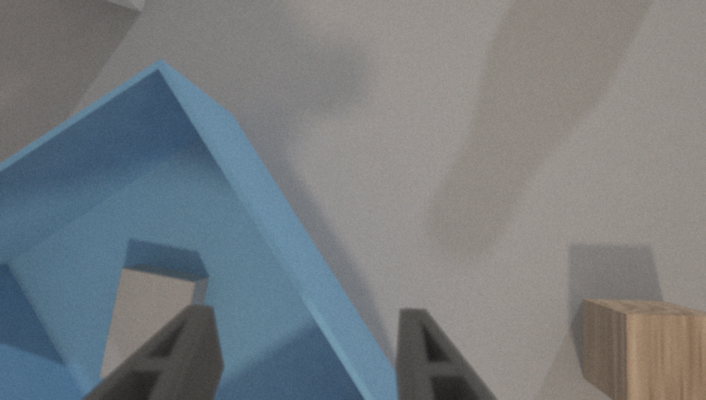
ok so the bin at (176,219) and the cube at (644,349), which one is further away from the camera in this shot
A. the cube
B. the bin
B
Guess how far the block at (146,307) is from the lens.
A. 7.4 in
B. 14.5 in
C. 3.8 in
A
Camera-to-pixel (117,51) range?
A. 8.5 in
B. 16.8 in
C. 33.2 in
A
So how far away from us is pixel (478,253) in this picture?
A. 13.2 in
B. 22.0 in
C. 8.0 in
C
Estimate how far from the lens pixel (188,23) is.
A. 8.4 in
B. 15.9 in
A
